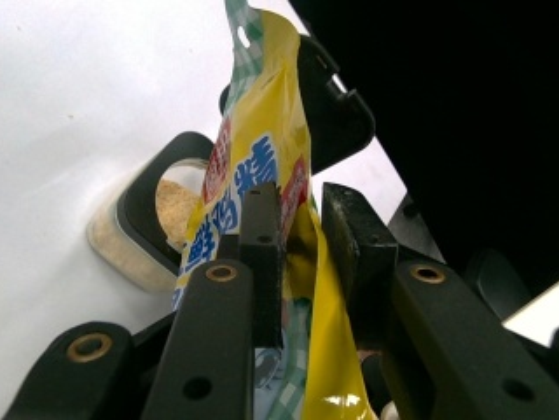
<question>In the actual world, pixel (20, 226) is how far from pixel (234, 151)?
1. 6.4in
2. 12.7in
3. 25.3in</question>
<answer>1.</answer>
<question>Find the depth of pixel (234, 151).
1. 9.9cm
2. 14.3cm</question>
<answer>2.</answer>
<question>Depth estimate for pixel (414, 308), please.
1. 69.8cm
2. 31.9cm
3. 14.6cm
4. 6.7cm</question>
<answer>4.</answer>
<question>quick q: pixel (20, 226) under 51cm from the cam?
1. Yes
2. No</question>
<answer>1.</answer>
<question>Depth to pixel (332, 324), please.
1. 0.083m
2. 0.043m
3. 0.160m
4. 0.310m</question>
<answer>1.</answer>
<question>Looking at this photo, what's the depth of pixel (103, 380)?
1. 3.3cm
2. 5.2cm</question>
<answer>2.</answer>
